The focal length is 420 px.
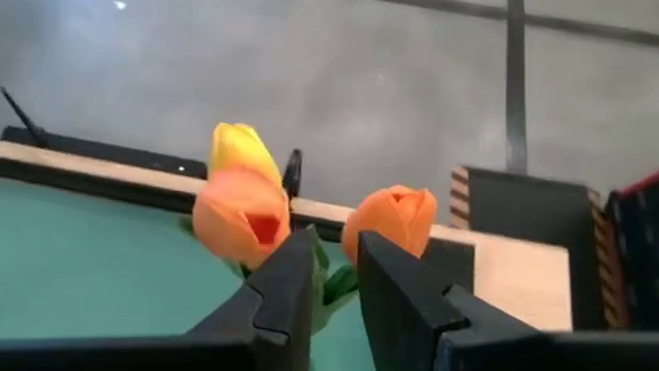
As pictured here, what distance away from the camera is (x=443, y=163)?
1.510m

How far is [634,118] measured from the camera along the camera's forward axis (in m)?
1.664

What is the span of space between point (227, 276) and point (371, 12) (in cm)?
157.1

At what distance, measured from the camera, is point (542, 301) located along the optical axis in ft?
1.544

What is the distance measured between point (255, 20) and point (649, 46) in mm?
1635

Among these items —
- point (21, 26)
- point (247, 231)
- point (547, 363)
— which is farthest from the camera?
point (21, 26)

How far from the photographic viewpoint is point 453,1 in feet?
5.983

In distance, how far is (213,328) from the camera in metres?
0.059

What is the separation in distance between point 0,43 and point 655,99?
8.436 feet

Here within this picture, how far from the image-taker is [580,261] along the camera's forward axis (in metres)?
1.386

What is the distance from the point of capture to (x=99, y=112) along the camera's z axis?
1.474 m

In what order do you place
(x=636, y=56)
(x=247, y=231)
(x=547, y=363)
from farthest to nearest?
(x=636, y=56), (x=247, y=231), (x=547, y=363)

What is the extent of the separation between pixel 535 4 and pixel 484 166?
0.864 meters

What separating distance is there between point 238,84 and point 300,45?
0.998 feet

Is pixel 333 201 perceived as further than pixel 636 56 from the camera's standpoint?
No

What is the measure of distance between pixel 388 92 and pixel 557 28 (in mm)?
824

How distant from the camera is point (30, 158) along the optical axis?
0.470m

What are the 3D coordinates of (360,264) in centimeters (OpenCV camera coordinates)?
(0.7, 1.8, 10.1)

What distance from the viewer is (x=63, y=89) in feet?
4.924

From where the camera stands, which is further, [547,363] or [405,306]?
[405,306]

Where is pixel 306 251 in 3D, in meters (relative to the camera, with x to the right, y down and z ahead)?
(-0.005, 0.014, 0.089)

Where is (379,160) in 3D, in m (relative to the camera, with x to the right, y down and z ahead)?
(0.170, -0.090, 1.495)

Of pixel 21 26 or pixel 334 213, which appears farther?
pixel 21 26
